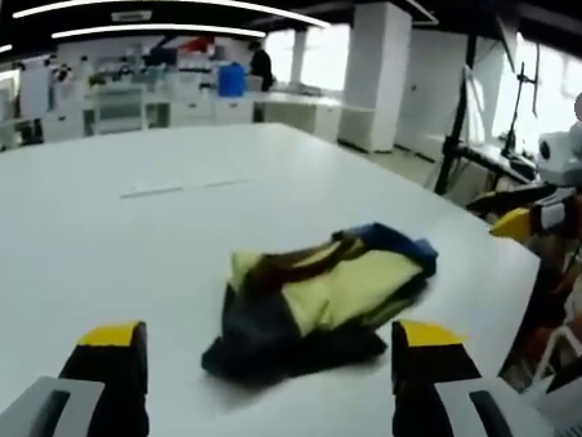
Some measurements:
What's the distance between the tripod seen at (460, 145) and the white table seen at (37, 242)? Answer in centimetres. No need to be exact. Digits only. 107
Quick one: depth of the white table seen at (37, 242)? Answer in centimetres. No need to be exact. Digits only. 28
Which is farther away in this picture, the tripod seen at (460, 145) or the crumpled garment seen at (314, 299)? tripod
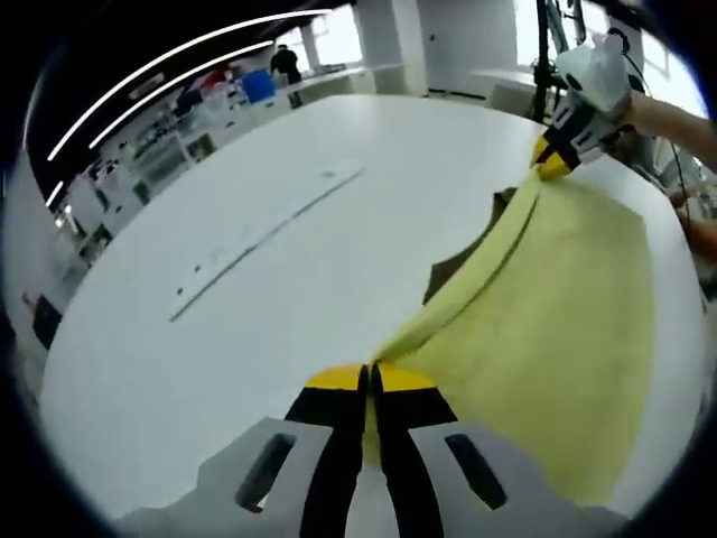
What's the distance between the white worktop seen at (224, 336) and the big white table seen at (280, 247)? Answer in centimetres. No need to be exact. Digits only. 10
Quick one: depth of the yellow garment seen at (549, 325)? Answer in centimetres. No need to be exact. Digits only. 12
Which is farther away in this picture, point (185, 200) or the big white table seen at (280, 247)? point (185, 200)
